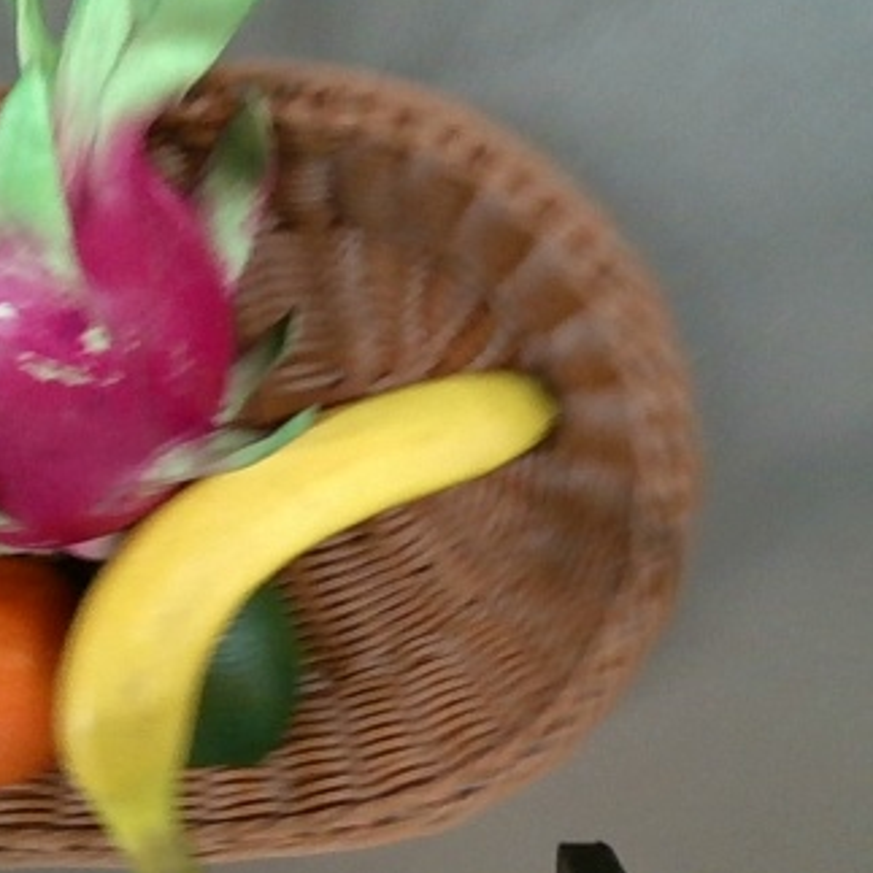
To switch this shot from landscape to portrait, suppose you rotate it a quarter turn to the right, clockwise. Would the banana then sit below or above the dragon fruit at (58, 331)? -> below
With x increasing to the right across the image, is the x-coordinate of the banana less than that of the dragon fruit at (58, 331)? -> no
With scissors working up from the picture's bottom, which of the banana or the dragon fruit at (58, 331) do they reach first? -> the banana
